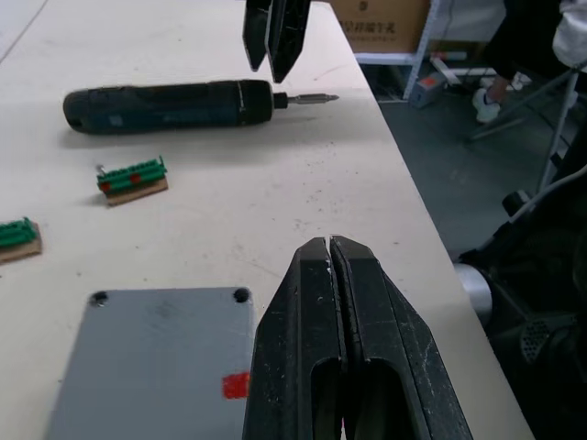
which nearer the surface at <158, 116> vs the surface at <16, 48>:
the surface at <158, 116>
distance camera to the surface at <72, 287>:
22 cm
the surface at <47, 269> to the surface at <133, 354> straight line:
12 cm
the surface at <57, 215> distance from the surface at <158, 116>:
11 cm
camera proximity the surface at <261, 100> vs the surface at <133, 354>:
the surface at <133, 354>
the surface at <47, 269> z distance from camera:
23 cm
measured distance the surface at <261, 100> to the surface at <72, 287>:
20 cm
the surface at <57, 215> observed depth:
25 cm
